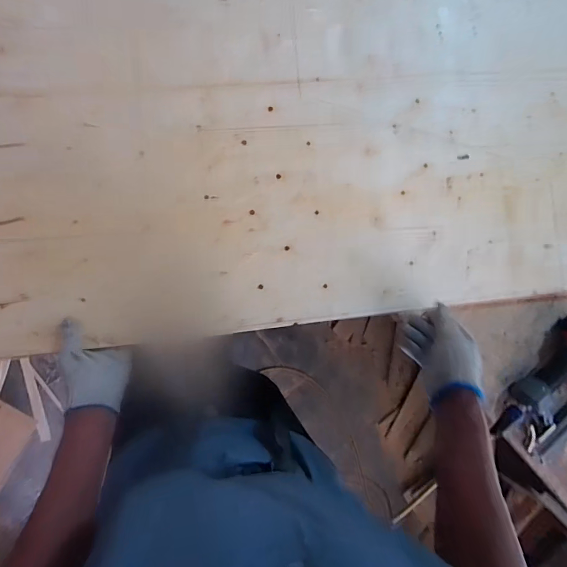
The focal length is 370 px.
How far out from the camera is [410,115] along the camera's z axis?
0.66 meters

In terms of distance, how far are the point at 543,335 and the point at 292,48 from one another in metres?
0.67

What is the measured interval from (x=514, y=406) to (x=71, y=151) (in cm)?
84.6

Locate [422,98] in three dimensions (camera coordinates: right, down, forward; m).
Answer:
(0.234, -0.322, 0.657)

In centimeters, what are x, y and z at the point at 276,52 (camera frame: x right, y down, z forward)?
(-1.5, -38.9, 60.7)

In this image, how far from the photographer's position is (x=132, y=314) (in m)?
0.56

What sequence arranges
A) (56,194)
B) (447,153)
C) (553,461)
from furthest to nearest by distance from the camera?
1. (553,461)
2. (447,153)
3. (56,194)

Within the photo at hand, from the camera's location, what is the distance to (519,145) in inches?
28.19

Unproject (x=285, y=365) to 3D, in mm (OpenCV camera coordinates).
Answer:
(-1, 124, 588)

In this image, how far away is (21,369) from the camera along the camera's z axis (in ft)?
4.07

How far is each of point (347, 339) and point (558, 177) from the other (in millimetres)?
502

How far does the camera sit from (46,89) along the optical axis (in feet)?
1.68

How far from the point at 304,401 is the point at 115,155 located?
46.9 centimetres

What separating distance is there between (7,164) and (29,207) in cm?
6.8

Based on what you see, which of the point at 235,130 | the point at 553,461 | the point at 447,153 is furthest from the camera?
the point at 553,461

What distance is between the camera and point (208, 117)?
22.75 inches

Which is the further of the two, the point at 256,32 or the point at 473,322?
the point at 473,322

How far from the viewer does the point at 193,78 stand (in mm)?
573

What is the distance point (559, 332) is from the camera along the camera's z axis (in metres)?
0.73

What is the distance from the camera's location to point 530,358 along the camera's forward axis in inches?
28.72

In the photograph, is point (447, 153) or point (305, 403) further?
point (447, 153)

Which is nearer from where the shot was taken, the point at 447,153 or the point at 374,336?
the point at 374,336

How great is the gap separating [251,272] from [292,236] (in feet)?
0.29
